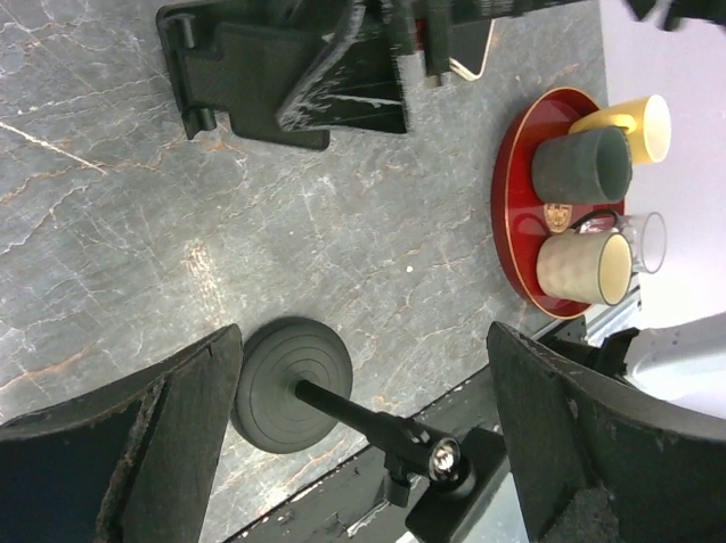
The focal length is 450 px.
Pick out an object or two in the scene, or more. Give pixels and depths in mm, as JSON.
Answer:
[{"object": "phone", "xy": [470, 47], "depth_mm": 470}]

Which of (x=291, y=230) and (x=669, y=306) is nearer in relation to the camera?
(x=291, y=230)

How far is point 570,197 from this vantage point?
0.529 meters

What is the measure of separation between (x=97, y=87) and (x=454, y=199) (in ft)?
1.108

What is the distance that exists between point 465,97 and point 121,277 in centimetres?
38.6

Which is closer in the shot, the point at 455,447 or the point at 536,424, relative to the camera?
the point at 536,424

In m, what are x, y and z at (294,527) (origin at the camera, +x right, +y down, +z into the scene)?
(-0.060, 0.224, 0.386)

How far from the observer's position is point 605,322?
0.710m

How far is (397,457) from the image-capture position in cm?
25.2

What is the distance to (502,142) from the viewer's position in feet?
1.733

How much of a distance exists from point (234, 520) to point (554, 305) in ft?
1.492

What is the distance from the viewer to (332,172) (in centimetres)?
39.1

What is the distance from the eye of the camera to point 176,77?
0.962ft

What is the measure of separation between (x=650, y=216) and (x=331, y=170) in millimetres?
445

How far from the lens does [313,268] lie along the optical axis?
1.264ft

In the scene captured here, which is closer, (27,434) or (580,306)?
(27,434)

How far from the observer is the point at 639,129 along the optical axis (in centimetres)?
52.0

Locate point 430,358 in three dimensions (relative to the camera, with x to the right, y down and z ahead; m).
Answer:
(0.072, 0.093, 0.477)
